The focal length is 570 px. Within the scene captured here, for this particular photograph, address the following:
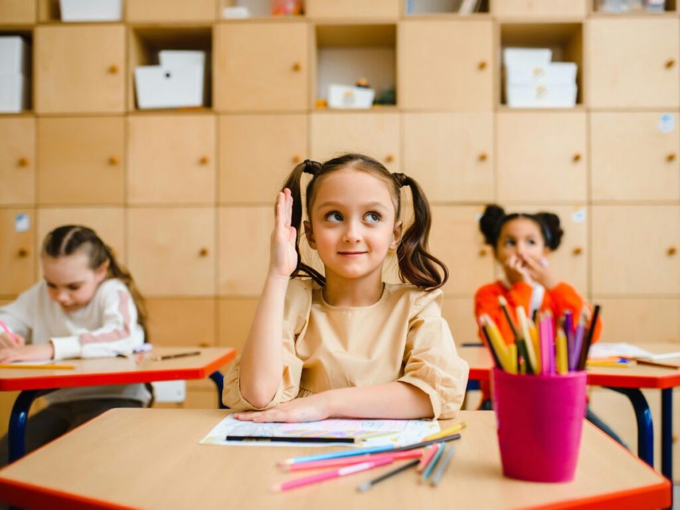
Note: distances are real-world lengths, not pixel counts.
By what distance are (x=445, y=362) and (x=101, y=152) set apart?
8.13ft

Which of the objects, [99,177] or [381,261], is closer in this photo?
[381,261]

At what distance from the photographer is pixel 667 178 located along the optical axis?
2.82 metres

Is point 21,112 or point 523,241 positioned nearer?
point 523,241

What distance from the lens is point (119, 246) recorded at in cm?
291

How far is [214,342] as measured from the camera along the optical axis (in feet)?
9.43

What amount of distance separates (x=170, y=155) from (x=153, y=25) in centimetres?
68

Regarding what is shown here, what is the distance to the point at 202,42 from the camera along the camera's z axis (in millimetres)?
3234

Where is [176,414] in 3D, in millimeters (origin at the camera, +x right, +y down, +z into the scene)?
(-279, 271, 969)

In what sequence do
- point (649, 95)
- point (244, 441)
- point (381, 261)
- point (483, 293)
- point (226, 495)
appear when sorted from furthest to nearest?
point (649, 95)
point (483, 293)
point (381, 261)
point (244, 441)
point (226, 495)

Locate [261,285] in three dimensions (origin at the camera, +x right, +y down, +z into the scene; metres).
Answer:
(-0.39, 0.15, 2.83)

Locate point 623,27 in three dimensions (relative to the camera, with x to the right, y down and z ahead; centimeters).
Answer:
(140, -112, 281)

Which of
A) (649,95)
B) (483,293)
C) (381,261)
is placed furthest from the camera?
(649,95)

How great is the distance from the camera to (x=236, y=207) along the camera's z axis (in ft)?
9.46

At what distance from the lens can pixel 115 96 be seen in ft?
9.60

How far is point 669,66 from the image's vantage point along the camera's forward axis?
9.20ft

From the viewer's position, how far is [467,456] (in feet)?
2.41

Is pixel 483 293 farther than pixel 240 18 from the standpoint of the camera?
No

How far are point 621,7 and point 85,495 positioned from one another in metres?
3.20

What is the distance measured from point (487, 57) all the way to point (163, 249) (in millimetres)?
1887

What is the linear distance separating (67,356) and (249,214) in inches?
51.0

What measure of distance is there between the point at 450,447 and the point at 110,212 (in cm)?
257

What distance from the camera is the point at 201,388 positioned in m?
2.88
